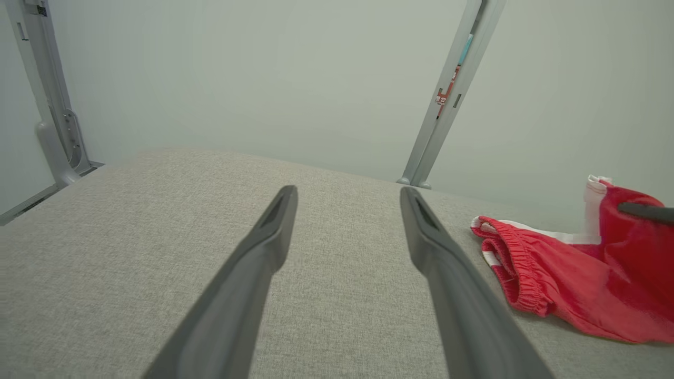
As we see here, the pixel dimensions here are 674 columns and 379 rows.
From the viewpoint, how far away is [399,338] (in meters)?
0.203

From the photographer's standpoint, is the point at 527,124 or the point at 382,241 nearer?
the point at 382,241

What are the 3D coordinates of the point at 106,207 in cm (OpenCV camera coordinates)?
(-24.6, 3.0, 26.7)

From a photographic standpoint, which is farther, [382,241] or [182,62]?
[182,62]

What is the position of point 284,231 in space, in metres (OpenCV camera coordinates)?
(-0.017, 0.017, 0.085)

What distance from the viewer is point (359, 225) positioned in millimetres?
312

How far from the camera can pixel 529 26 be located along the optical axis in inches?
22.15

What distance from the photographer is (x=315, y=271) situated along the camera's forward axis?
9.48 inches

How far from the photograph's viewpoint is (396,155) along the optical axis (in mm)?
731

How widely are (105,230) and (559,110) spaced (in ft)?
3.033

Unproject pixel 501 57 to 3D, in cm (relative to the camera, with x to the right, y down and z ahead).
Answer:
(38.8, -29.0, 59.6)

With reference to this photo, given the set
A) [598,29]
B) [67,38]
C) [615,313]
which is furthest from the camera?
[67,38]

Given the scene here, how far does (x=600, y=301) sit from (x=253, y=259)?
335 millimetres

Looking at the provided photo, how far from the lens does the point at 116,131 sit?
734 millimetres

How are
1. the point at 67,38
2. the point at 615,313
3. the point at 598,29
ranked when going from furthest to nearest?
the point at 67,38, the point at 598,29, the point at 615,313

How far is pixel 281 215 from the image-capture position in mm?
87

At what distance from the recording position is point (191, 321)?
0.056 m

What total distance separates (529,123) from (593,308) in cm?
58.2

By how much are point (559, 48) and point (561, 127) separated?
0.204 m

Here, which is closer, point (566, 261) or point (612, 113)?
point (566, 261)

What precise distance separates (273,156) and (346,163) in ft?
0.706

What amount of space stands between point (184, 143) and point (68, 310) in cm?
65.4

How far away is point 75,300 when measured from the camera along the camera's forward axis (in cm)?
18.0
